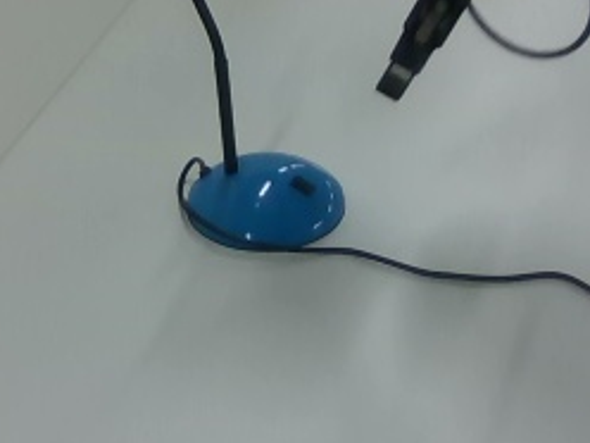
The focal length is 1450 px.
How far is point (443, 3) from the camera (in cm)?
107.5
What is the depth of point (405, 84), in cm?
116.0
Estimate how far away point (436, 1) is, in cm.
107.6
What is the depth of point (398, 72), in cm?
114.9
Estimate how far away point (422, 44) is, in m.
1.076
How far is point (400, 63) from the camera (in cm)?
114.3
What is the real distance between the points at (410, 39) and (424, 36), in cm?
1.2
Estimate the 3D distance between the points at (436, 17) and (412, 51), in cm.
3.3
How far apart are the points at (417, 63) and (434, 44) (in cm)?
4.2
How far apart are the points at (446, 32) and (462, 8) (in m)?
0.025
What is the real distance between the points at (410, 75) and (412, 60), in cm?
3.6
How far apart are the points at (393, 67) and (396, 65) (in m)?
0.003
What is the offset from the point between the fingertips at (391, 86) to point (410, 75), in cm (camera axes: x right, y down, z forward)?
1.2, -0.7, -2.1
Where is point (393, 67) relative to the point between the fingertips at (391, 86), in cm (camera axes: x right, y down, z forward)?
-0.3, -1.2, -2.7
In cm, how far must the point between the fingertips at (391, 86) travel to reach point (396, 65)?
3.2
